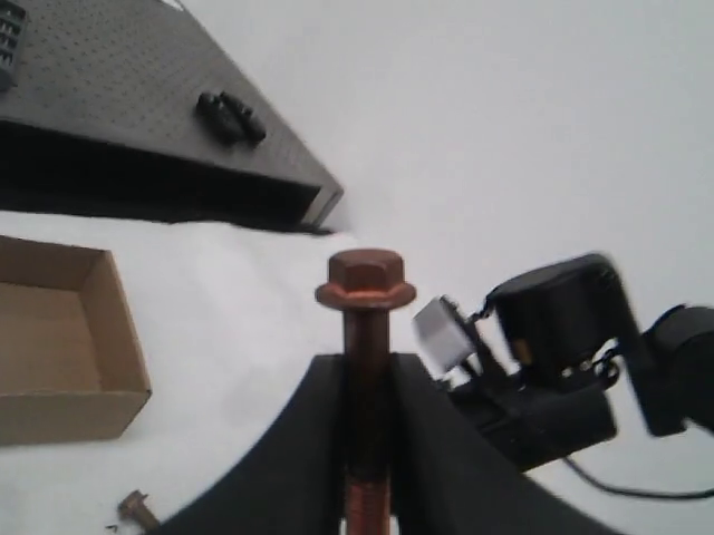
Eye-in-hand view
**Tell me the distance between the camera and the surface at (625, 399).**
approximately 0.690 m

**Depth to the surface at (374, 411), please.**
approximately 0.105 m

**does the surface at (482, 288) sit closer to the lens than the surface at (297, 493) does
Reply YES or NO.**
NO

